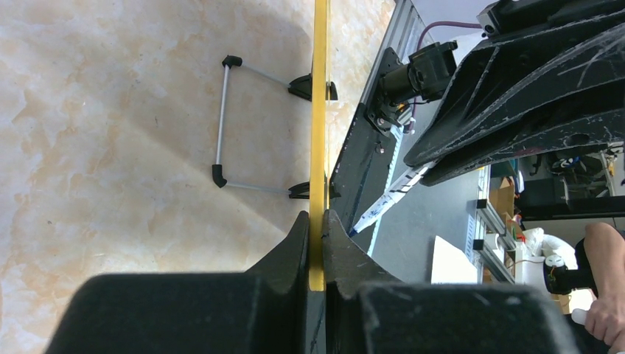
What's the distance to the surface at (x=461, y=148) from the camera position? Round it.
I'd estimate 18 cm.

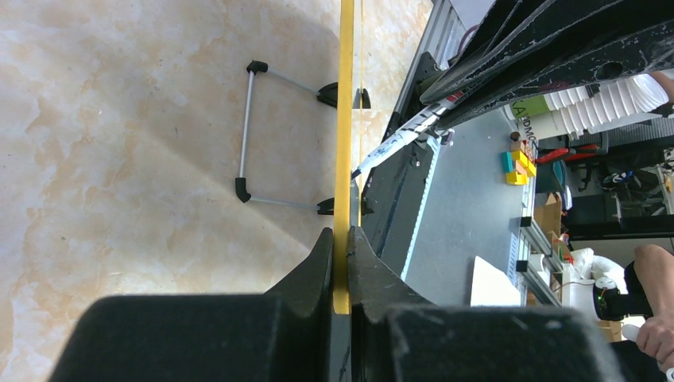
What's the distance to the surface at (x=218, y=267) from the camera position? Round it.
I'd estimate 32 cm.

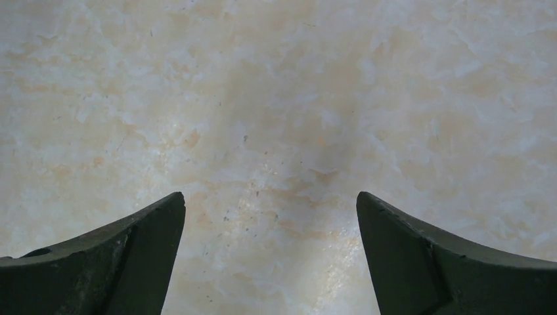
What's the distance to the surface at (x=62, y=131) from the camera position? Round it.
I'd estimate 32 cm.

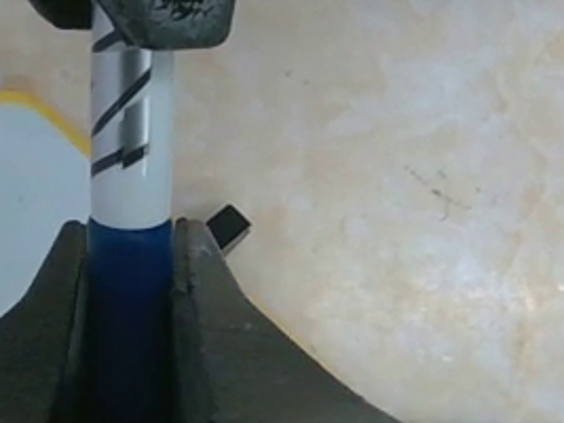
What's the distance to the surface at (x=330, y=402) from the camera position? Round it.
I'd estimate 8 cm.

